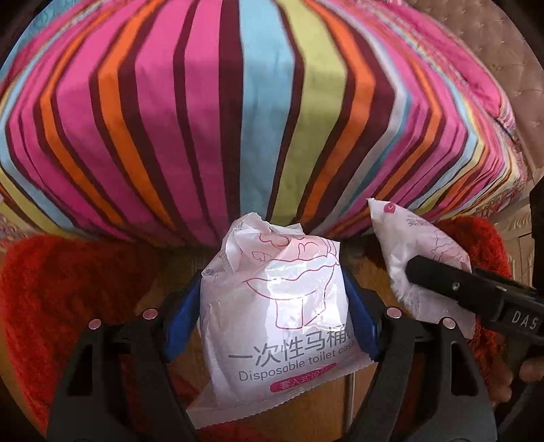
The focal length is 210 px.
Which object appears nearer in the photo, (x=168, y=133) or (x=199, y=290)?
(x=199, y=290)

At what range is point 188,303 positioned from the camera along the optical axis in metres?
0.085

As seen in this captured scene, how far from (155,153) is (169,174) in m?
0.027

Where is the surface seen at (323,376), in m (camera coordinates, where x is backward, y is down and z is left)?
(-0.075, 0.072, -0.024)

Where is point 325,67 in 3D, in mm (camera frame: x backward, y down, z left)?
(-106, -99, -35)

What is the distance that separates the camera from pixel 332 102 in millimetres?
122

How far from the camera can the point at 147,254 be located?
0.321m

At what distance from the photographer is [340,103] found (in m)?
0.123

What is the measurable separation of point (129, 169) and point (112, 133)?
3.8 cm

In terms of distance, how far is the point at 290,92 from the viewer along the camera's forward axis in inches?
4.49

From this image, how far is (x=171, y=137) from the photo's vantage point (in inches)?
4.88

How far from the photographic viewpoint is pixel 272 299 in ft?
0.256

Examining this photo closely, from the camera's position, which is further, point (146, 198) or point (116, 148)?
point (146, 198)

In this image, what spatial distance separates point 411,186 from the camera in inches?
9.11

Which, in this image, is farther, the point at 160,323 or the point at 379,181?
the point at 379,181

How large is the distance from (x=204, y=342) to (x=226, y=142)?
126 millimetres

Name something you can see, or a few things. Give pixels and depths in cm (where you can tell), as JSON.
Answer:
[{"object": "white plastic packet", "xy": [272, 323], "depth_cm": 7.4}, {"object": "red shaggy rug", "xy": [61, 289]}, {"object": "bright striped cover", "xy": [258, 119], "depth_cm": 12.6}]
